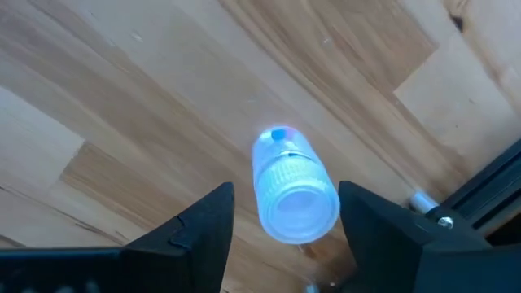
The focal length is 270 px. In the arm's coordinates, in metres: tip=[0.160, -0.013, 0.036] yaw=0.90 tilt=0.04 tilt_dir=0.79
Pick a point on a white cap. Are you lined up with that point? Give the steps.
White cap: at (295, 203)
Spot straight below the gripper: (290, 192)
Gap right in the image ≈ 0.001 m
Gap up in the image ≈ 0.000 m
Image right, in the arm's axes = (cos(yaw), sin(yaw)) = (cos(0.90), sin(0.90)) = (0.622, 0.783)
Image up, in the arm's axes = (-sin(yaw), cos(yaw)) = (-0.783, 0.622)
Move = gap right × image right + gap up × image up = 0.001 × (0.622, 0.783) + 0.000 × (-0.783, 0.622) = (0.001, 0.001) m
Target = tip + move = (0.160, -0.013) + (0.001, 0.001) = (0.161, -0.012) m
Distance to move = √(0.001² + 0.001²) = 0.001 m
Lined up (within 0.02 m)? 0.001 < 0.02, so yes
